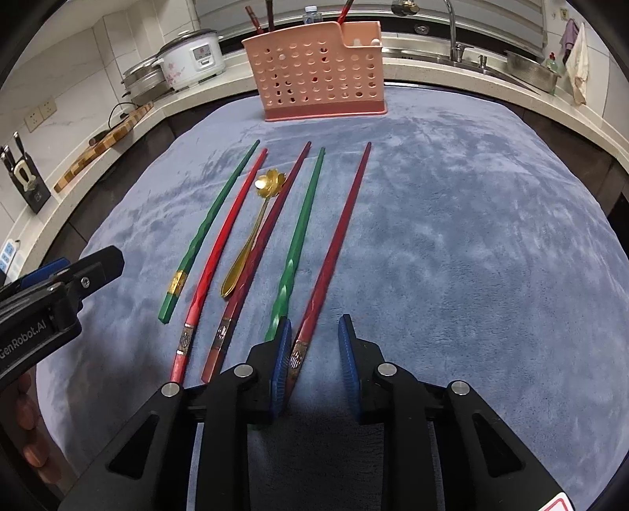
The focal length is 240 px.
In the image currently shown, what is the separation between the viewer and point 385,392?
0.069m

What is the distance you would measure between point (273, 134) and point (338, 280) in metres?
0.237

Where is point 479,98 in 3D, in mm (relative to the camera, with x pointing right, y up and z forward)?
(376, 382, 366)

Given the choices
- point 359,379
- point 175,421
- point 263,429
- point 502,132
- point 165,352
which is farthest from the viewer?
point 502,132

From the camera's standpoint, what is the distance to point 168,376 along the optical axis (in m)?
0.117

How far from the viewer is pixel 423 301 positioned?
0.122 metres

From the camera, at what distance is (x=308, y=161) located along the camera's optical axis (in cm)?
21.8

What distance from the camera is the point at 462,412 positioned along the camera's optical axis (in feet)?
0.171

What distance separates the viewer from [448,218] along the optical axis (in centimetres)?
15.1

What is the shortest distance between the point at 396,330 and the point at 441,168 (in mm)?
155

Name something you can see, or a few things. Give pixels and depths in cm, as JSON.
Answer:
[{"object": "grey cloth", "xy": [472, 236], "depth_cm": 14.0}, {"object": "green chopstick", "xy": [202, 230], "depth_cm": 18.1}, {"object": "dark red chopstick", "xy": [267, 236], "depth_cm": 16.7}, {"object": "pink holder", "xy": [315, 67], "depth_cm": 24.0}, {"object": "maroon chopstick", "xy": [338, 236], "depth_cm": 15.7}]

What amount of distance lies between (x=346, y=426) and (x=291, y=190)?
17.2cm

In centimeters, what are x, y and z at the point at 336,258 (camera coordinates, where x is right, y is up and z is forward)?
(1.3, 0.4, 14.8)

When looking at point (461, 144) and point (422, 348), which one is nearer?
point (422, 348)

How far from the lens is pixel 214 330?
0.132 meters

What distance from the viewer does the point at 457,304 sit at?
11.6cm

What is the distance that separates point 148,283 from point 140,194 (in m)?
0.186

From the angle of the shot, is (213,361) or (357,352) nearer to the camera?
(357,352)
